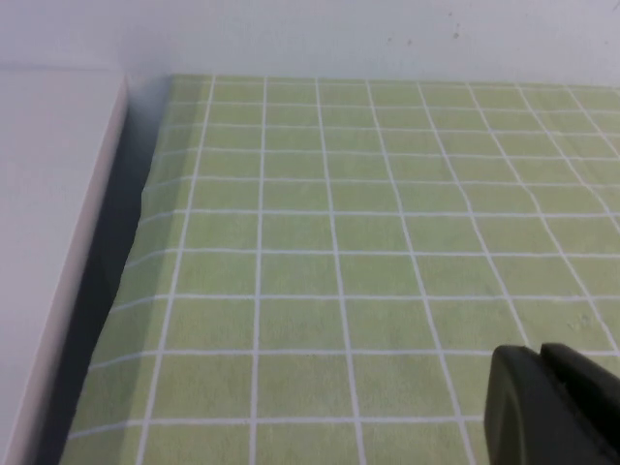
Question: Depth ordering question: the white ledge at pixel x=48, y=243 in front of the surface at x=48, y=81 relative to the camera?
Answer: yes

